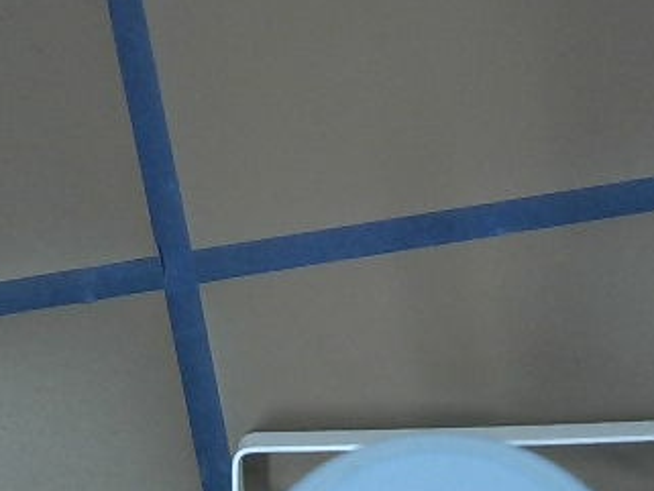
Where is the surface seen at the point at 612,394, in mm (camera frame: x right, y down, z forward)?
(86, 45, 280)

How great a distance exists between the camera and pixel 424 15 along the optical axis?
0.270 metres

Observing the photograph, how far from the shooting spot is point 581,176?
27.4 cm

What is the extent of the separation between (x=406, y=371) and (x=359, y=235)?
43mm

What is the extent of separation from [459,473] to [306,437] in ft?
0.497

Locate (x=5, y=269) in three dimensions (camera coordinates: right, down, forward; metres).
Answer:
(-0.094, 0.007, 0.281)

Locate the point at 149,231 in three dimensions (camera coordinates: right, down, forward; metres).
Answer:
(-0.052, -0.004, 0.279)

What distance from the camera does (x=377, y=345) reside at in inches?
11.04

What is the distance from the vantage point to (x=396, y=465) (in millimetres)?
137

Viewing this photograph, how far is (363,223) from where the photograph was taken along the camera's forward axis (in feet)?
0.909

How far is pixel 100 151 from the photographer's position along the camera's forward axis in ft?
0.908

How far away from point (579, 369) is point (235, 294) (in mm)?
105

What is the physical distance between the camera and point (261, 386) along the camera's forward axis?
0.283 m

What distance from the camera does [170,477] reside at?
0.287 metres

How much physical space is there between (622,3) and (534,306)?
9.2 centimetres

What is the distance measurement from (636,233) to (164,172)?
0.140 metres

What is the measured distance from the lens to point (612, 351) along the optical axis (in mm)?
279

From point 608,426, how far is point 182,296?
0.437ft
